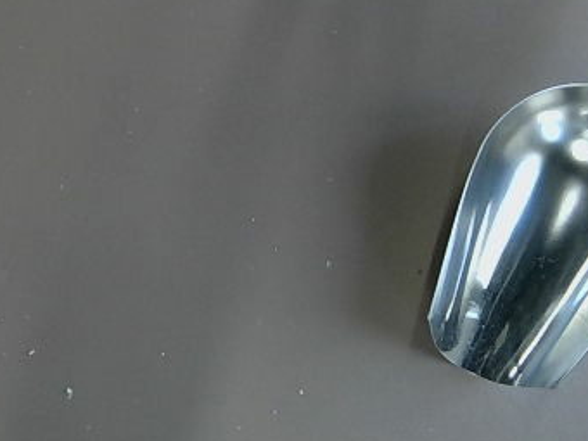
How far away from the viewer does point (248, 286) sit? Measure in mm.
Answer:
401mm
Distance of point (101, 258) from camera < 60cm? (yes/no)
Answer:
yes
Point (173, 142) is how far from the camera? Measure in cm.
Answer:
40.5cm
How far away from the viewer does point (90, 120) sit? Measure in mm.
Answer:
404mm
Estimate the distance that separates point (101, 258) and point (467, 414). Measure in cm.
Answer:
19.6cm
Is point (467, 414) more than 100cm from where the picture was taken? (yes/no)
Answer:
no
